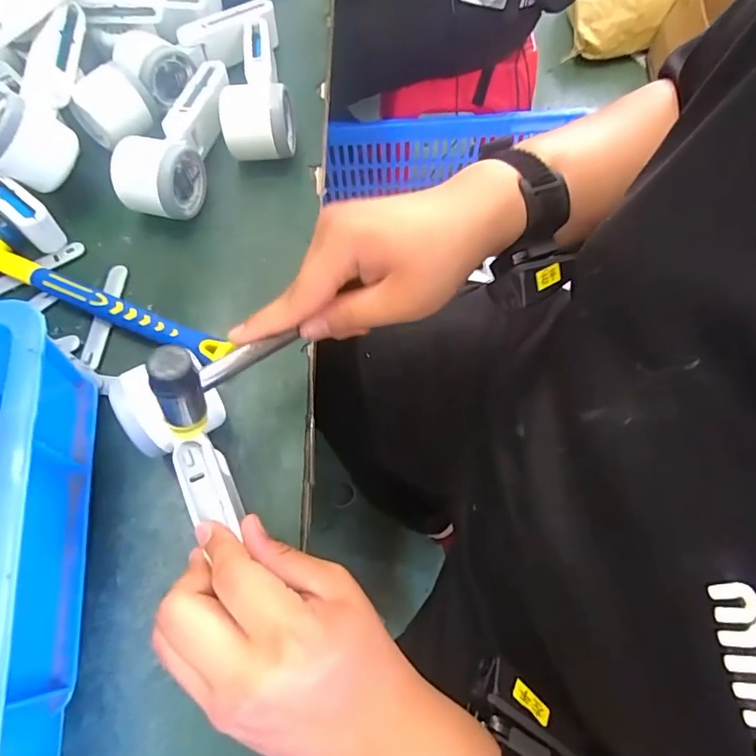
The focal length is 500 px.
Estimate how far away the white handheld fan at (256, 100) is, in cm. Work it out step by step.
Endpoints: (251, 19), (270, 160)
True size ≈ 13.2 cm
Apparent size = sqrt((270 - 251)^2 + (160 - 19)^2) = 142 px
Distance from the camera = focal length * true size / apparent size = 500 * 13.2 / 142 = 46.5 cm
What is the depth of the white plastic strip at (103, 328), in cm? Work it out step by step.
Endpoints: (122, 265), (88, 367)
True size ≈ 8.5 cm
Apparent size = sqrt((122 - 88)^2 + (367 - 265)^2) = 108 px
Distance from the camera = focal length * true size / apparent size = 500 * 8.5 / 108 = 39.4 cm
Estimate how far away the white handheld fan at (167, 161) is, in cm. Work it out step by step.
Endpoints: (206, 61), (171, 220)
True size ≈ 14.2 cm
Apparent size = sqrt((206 - 171)^2 + (220 - 61)^2) = 163 px
Distance from the camera = focal length * true size / apparent size = 500 * 14.2 / 163 = 43.6 cm
